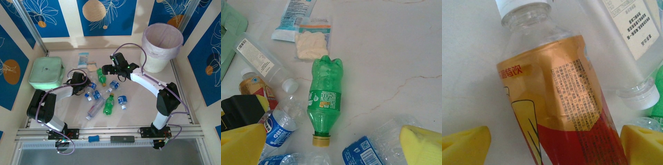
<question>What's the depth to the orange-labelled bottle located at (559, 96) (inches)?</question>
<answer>2.5 inches</answer>
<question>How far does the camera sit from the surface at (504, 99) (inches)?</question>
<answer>4.2 inches</answer>
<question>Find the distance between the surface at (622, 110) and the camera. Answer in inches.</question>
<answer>6.1 inches</answer>
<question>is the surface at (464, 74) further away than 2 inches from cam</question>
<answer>yes</answer>
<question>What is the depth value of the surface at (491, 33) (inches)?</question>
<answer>4.1 inches</answer>
